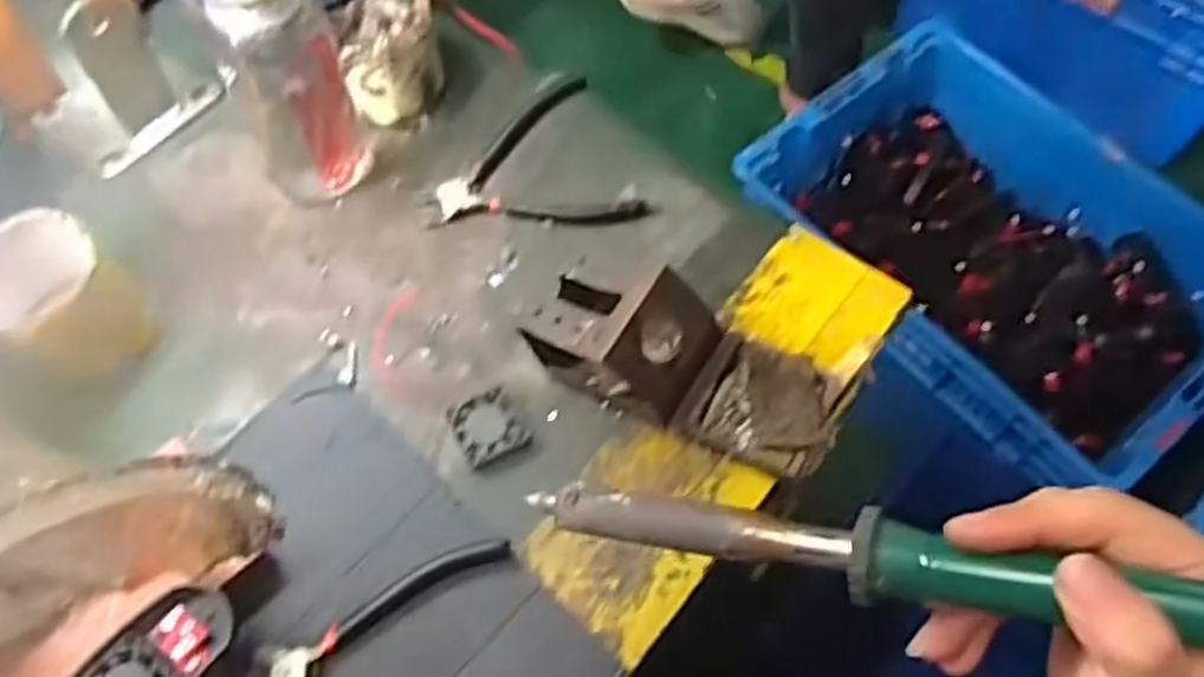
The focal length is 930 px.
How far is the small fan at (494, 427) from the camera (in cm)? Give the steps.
Edge pixels: (455, 443), (516, 413)
True span parallel to the image plane ≈ 4.0 cm
Apparent span = sqrt((516 - 455)^2 + (443 - 413)^2) = 68 px
Depth = focal length * true span / apparent span = 930 * 4.0 / 68 = 54.7 cm
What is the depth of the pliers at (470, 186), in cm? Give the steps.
Edge pixels: (429, 204), (644, 200)
True span parallel to the image plane ≈ 14.9 cm
Apparent span = sqrt((644 - 429)^2 + (204 - 200)^2) = 215 px
Depth = focal length * true span / apparent span = 930 * 14.9 / 215 = 64.5 cm
